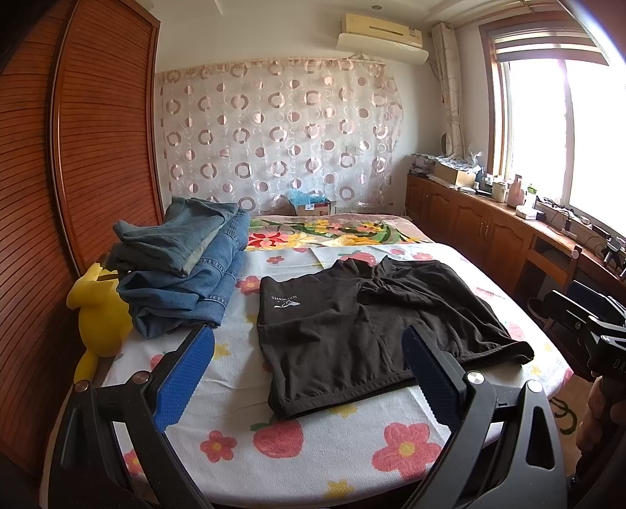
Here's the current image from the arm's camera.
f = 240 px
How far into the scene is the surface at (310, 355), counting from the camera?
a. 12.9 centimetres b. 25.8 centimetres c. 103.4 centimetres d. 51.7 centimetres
b
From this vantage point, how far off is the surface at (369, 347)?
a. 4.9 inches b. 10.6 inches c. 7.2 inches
b
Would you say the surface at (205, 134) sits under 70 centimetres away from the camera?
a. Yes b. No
b
